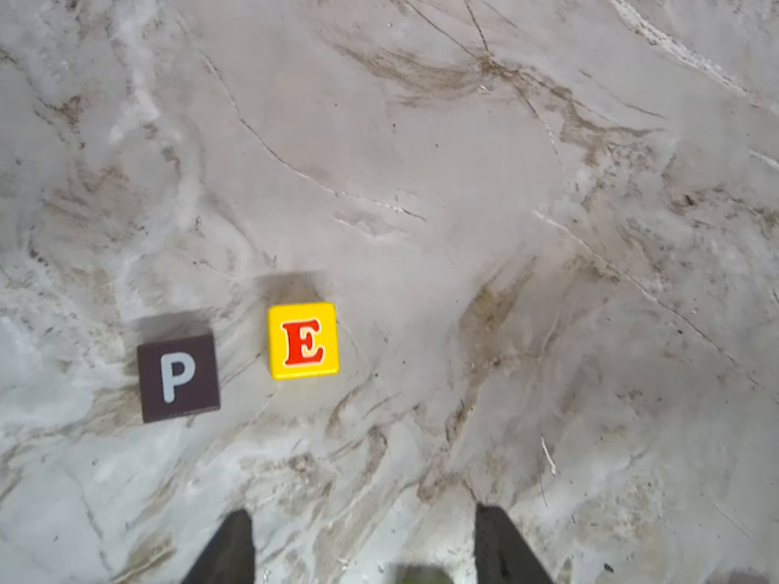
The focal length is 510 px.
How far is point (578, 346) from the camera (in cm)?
27.1
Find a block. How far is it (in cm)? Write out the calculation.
Pixel: (302, 324)
Edges: (269, 343), (338, 338)
Size in the image = sqrt((338 - 269)^2 + (343 - 338)^2) = 69 px
True size ≈ 2.9 cm
Distance from the camera = focal length * true size / size in the image = 510 * 2.9 / 69 = 21.4 cm
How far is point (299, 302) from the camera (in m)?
0.238
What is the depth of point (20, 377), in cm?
20.7
